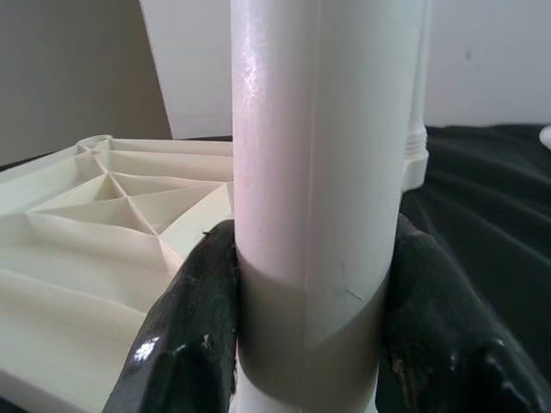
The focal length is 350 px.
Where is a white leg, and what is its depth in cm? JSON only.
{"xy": [324, 68], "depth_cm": 5.8}
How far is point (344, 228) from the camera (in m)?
0.06
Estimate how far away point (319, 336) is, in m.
0.07
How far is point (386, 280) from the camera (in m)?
0.07
